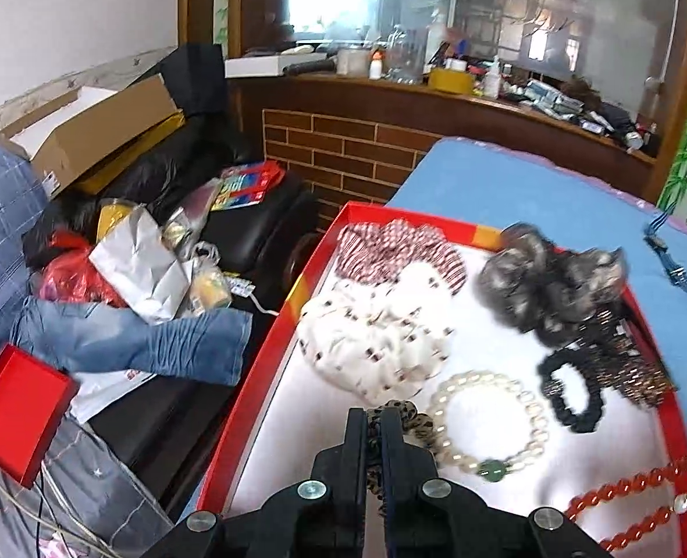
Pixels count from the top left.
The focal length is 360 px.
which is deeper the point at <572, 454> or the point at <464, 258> point at <464, 258>
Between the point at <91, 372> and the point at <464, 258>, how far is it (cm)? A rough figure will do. 70
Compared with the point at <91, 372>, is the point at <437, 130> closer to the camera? no
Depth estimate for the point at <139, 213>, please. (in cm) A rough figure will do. 64
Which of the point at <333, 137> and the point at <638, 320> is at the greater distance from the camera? point at <333, 137>
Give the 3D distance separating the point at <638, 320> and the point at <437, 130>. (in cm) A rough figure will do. 70
